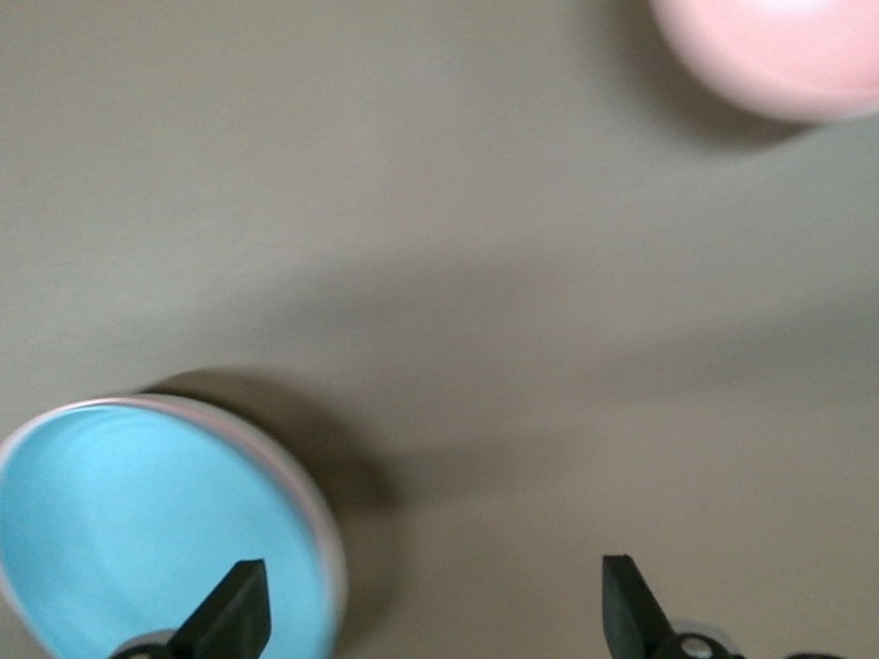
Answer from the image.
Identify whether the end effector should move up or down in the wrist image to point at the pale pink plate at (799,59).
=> Up
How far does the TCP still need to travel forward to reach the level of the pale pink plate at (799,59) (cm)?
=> About 8.7 cm
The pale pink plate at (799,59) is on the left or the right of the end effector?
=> Right
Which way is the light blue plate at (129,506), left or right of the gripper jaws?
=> Left
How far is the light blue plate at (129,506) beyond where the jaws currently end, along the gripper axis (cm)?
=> About 14.4 cm
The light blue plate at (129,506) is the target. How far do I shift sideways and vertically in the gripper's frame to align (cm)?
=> Left by 17.7 cm / down by 3.8 cm
